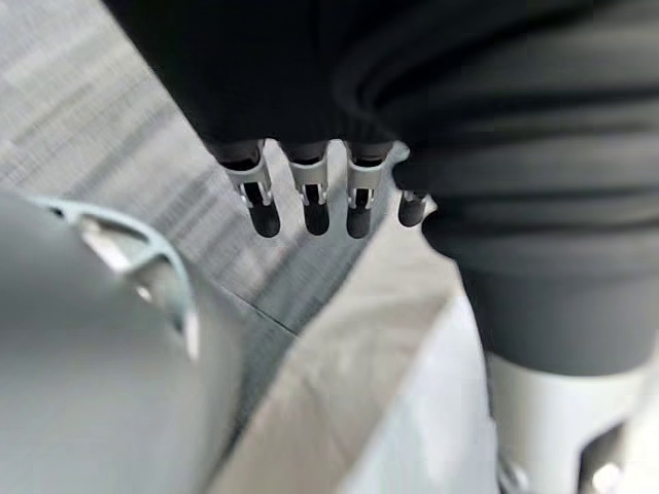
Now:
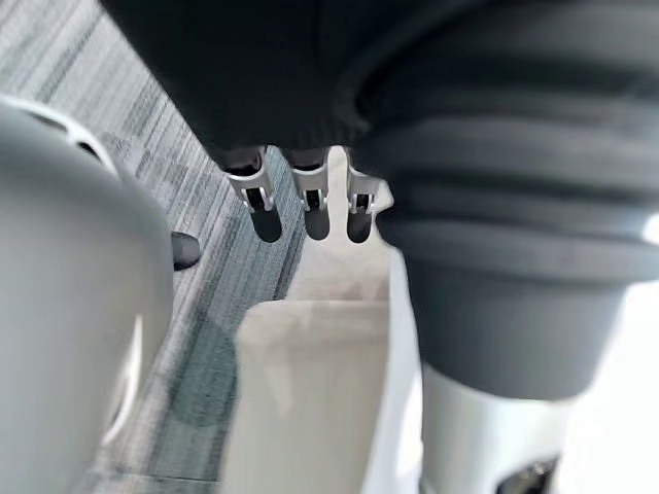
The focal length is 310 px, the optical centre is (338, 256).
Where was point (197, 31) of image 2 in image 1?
on the gripper
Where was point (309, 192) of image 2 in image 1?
on the gripper
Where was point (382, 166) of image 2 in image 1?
on the gripper
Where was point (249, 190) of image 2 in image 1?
on the gripper
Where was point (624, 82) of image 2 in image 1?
on the gripper
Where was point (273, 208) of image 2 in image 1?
on the gripper
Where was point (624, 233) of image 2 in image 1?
out of view
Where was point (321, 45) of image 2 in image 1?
on the gripper
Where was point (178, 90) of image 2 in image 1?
on the gripper
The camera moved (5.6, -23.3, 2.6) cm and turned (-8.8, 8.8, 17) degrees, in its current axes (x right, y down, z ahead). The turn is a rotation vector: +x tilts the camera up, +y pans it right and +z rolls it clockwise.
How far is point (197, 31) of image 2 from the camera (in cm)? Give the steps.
Same point in image 1: it moves with the camera, so can't triangulate
Estimated depth ≈ 5.7 cm
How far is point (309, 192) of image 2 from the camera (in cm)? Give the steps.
Same point in image 1: it moves with the camera, so can't triangulate
Estimated depth ≈ 16.1 cm
